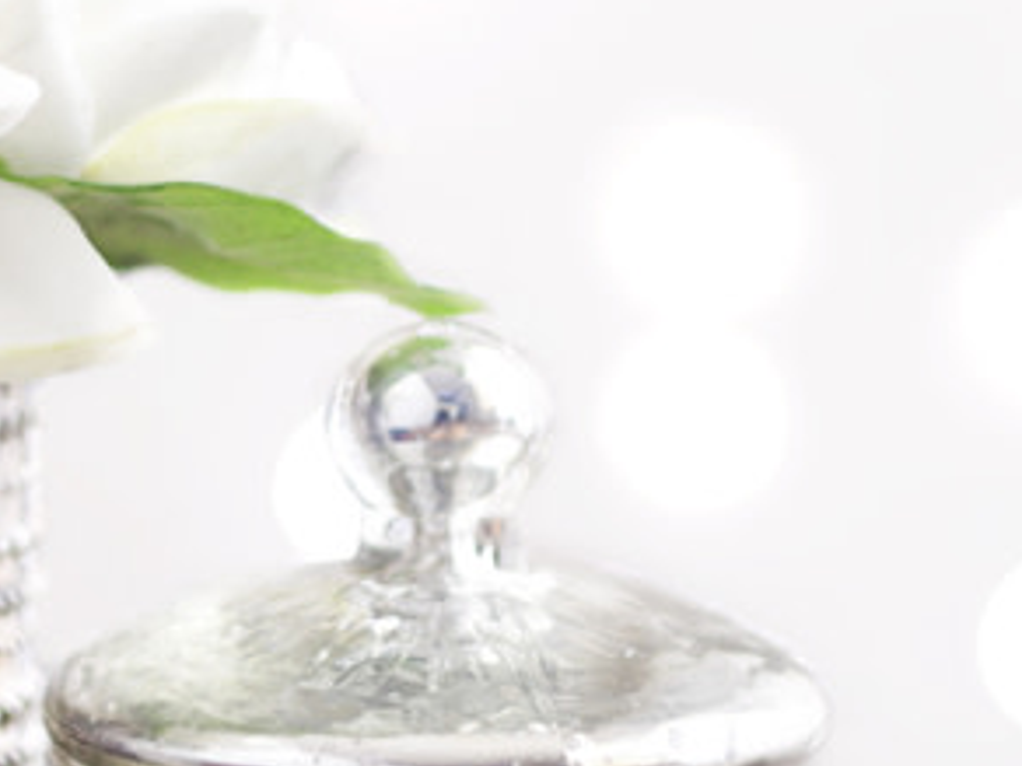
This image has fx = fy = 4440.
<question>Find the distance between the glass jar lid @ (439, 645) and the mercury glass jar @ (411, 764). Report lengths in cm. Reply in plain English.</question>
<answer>About 2.2 cm, straight-line.</answer>
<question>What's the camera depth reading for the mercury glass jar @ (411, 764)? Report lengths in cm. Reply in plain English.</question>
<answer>Roughly 47.6 cm.</answer>
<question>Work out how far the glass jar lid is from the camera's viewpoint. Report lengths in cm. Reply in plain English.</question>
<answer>I'd say 49.4 cm.</answer>
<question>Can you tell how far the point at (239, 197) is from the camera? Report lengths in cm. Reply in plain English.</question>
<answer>About 48.8 cm.</answer>
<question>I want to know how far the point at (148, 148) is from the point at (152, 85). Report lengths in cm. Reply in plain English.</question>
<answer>About 0.7 cm apart.</answer>
